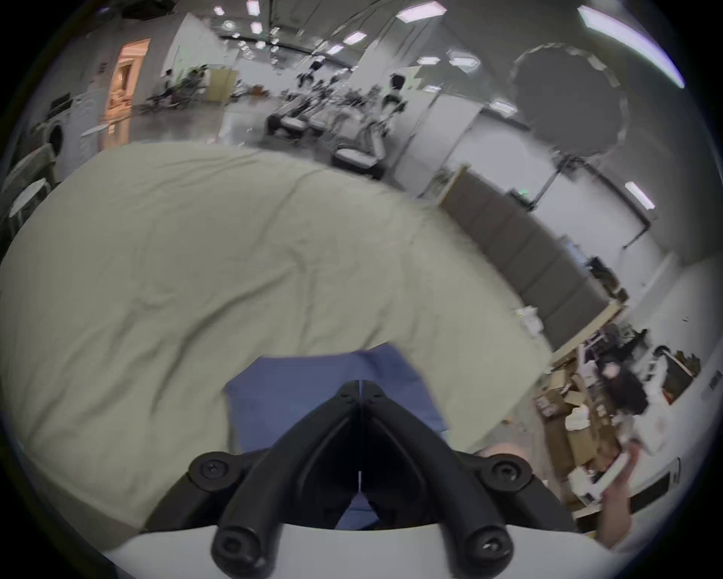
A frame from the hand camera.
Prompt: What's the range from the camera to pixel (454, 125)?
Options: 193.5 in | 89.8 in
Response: 89.8 in

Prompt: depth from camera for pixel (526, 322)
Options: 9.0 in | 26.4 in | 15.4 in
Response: 26.4 in

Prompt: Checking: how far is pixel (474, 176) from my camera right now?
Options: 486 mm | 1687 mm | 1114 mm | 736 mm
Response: 1114 mm

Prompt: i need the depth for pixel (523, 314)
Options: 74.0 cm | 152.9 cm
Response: 74.0 cm

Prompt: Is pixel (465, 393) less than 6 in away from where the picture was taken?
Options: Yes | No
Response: No

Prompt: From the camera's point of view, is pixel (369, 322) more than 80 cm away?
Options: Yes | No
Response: No

